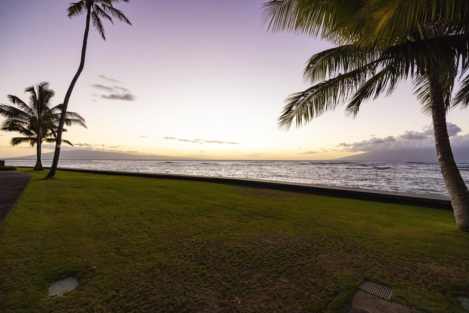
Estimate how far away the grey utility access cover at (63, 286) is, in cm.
225.2
